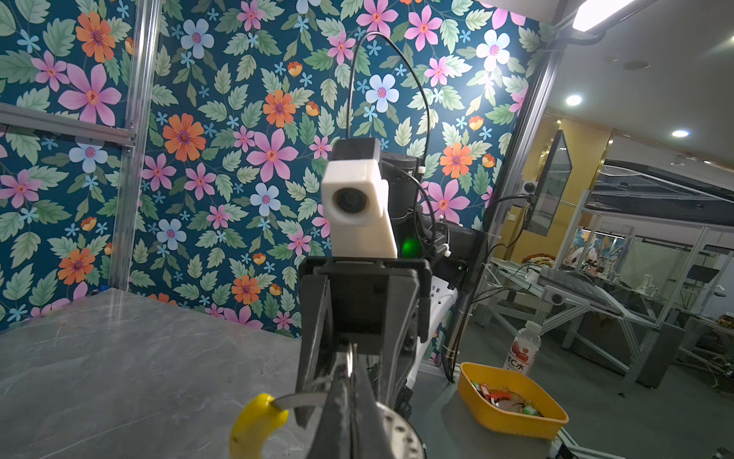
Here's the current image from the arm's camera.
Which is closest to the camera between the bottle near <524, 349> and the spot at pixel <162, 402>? the spot at pixel <162, 402>
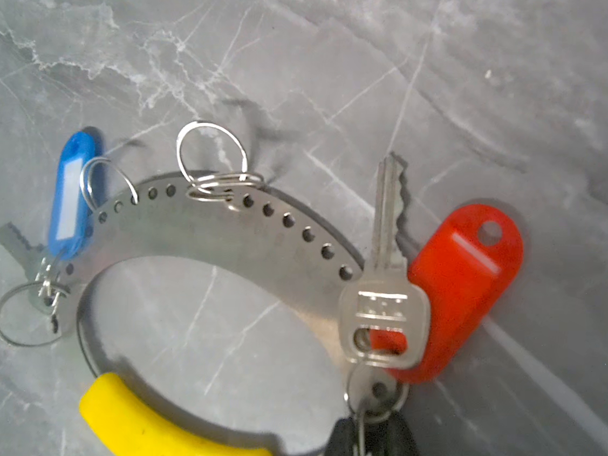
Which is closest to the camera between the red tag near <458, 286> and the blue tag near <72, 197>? the red tag
